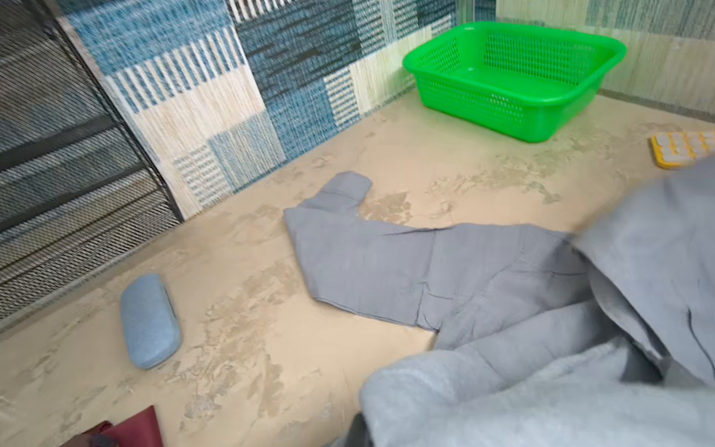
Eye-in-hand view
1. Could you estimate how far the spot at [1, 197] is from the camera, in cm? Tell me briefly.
Maybe 53.5 centimetres.
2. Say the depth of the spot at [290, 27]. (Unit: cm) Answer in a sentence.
It's 68.4 centimetres away.
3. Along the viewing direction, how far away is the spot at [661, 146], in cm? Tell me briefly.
Approximately 53.7 centimetres.
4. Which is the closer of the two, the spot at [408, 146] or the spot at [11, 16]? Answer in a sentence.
Pretty sure it's the spot at [11, 16].
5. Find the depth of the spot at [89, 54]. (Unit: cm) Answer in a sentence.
The spot at [89, 54] sits about 53.8 centimetres away.
